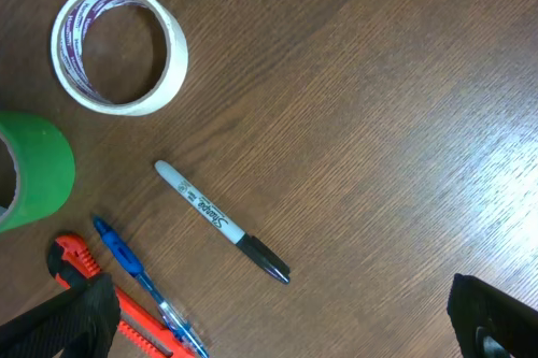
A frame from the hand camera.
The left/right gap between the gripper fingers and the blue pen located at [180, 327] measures 86 millimeters left.
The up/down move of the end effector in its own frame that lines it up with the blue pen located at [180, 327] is 165 millimeters down.
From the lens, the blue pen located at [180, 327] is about 279 millimeters away.
